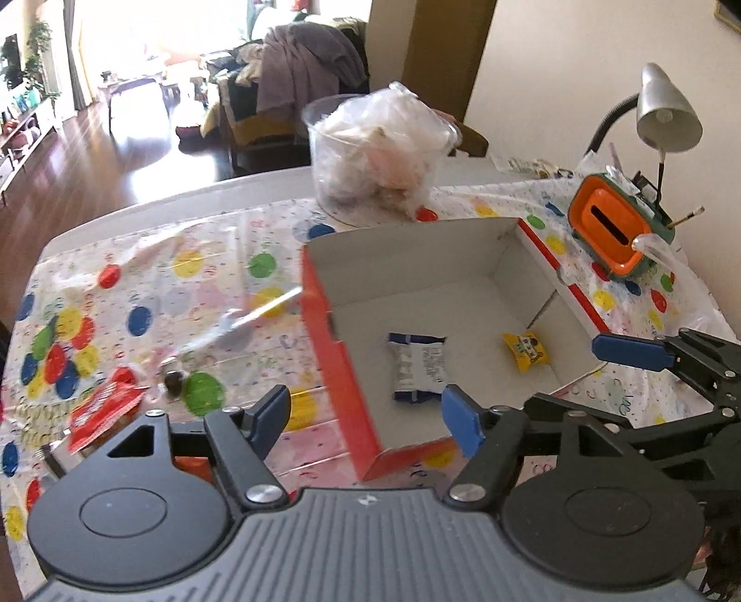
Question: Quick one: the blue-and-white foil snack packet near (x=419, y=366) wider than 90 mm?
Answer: No

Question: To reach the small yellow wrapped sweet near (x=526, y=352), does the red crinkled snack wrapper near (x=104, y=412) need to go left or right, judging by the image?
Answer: right

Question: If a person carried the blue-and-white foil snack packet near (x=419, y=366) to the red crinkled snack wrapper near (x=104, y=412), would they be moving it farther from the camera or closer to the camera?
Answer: closer

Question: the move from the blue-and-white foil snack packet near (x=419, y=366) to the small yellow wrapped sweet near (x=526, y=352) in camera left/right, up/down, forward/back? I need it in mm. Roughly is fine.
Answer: right by 133; up by 9; forward by 20

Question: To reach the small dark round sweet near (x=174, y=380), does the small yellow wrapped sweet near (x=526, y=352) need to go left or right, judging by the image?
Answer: left

